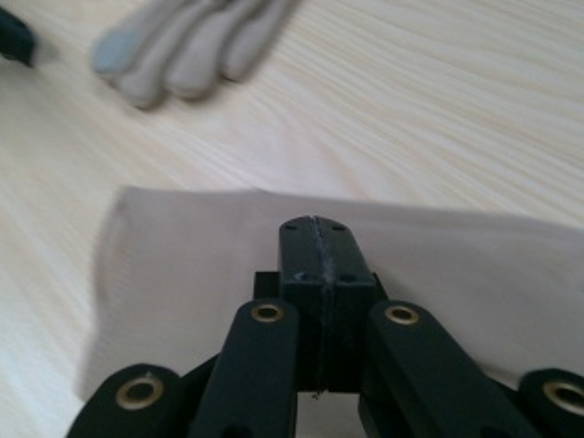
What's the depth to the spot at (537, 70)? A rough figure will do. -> 20 centimetres.
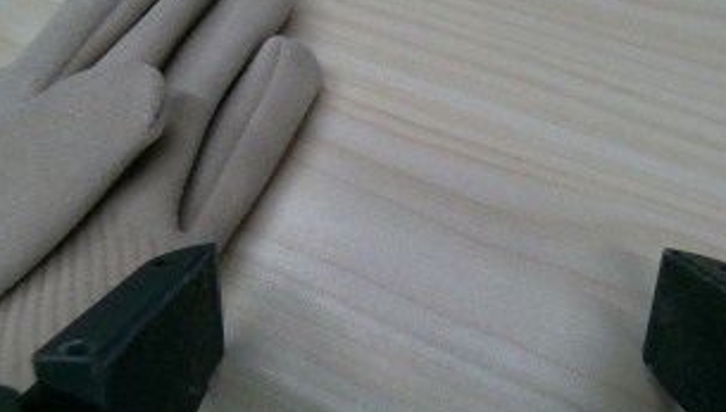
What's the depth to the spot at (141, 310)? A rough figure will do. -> 7 centimetres.
